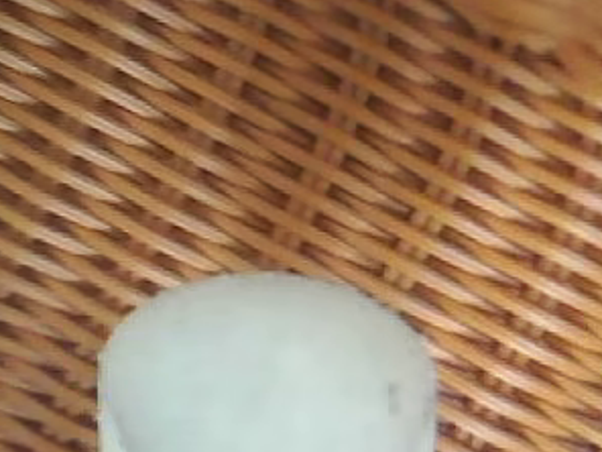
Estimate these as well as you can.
Input: Is pixel <568, 298> at less than 40cm from the camera? True or false?
Output: true
Input: Camera distance of pixel <562, 145>?
Output: 18cm
Input: dist pixel <27, 17> to pixel <568, 298>?
Output: 10cm
Input: Estimate how far from the lens pixel <78, 318> is.
Output: 18cm
Input: How far would I have to move to get from pixel <495, 385> to pixel <106, 45> in a straight line?
Output: 9cm
Input: Any idea how far pixel <562, 145> is from pixel <395, 121>?
Output: 3cm
